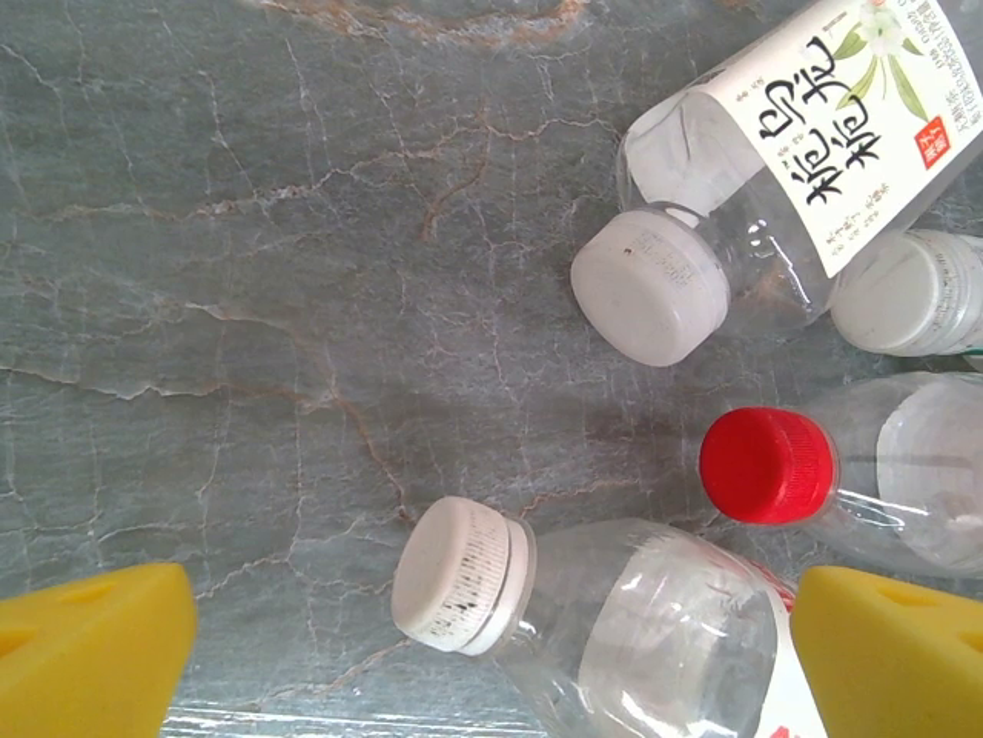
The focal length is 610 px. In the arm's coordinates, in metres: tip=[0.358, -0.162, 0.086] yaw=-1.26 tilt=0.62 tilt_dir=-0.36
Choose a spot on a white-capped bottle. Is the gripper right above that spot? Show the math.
White-capped bottle: pixel (461, 571)
Going straight down, the gripper lands at: (422, 539)
Error right in the picture ~ 0.005 m
Error up in the picture ~ -0.005 m
Picture right, in the arm's axes = (cos(yaw), sin(yaw)) = (cos(-1.26), sin(-1.26)) = (0.306, -0.952)
Picture up, in the arm's axes = (-sin(yaw), cos(yaw)) = (0.952, 0.306)
Move = error right * picture right + error up * picture up = 0.005 * (0.306, -0.952) + (-0.005) * (0.952, 0.306) = (-0.003, -0.006) m
Target = tip + move = (0.358, -0.162) + (-0.003, -0.006) = (0.355, -0.168) m
Distance to move = sqrt((-0.003)**2 + (-0.006)**2) = 0.007 m
Lined up (within 0.02 m)? 0.007 < 0.02, so yes
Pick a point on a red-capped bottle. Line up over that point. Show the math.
Red-capped bottle: pixel (768, 465)
Going straight down, the gripper lands at: (422, 539)
Error right in the picture ~ 0.089 m
Error up in the picture ~ 0.011 m
Picture right, in the arm's axes = (cos(yaw), sin(yaw)) = (cos(-1.26), sin(-1.26)) = (0.306, -0.952)
Picture up, in the arm's axes = (-sin(yaw), cos(yaw)) = (0.952, 0.306)
Move = error right * picture right + error up * picture up = 0.089 * (0.306, -0.952) + 0.011 * (0.952, 0.306) = (0.038, -0.081) m
Target = tip + move = (0.358, -0.162) + (0.038, -0.081) = (0.396, -0.243) m
Distance to move = sqrt(0.038**2 + (-0.081)**2) = 0.089 m
Already lined up (within 0.02 m)? 0.089 >= 0.02, so no
